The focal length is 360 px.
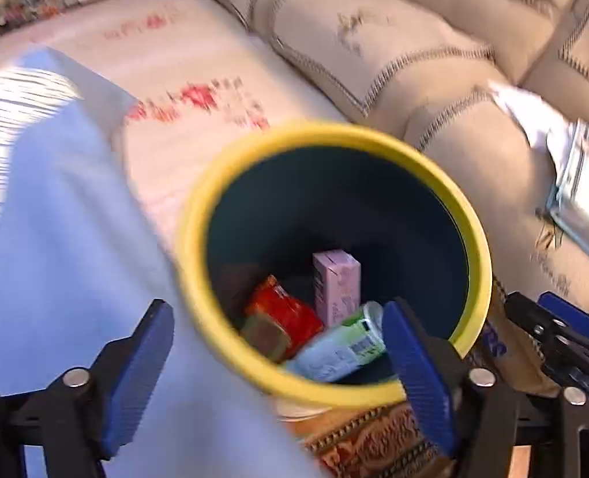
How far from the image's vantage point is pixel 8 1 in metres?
1.321

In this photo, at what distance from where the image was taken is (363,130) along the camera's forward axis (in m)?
0.307

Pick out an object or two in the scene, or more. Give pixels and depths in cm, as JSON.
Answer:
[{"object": "red packet", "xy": [285, 311], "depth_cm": 40.5}, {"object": "yellow-rimmed bin", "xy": [190, 241], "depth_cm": 22.5}]

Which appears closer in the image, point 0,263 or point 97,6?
point 0,263

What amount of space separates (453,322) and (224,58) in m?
1.259

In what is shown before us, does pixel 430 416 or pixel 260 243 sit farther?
pixel 260 243

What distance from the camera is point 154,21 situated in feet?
4.467

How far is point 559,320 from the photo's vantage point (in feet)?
0.516

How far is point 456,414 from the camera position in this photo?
69 millimetres

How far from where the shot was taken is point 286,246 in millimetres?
403

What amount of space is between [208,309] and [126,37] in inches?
61.76

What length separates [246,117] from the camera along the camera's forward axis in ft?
3.313

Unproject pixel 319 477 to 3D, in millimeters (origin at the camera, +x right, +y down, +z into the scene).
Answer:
(13, 105, 131)

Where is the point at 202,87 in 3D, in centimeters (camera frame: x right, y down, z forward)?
(-30.4, -50.1, 107.6)

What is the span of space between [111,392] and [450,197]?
28.6cm

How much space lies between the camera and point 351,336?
33.8cm

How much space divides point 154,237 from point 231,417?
127 millimetres

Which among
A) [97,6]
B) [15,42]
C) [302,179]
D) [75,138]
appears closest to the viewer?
[75,138]
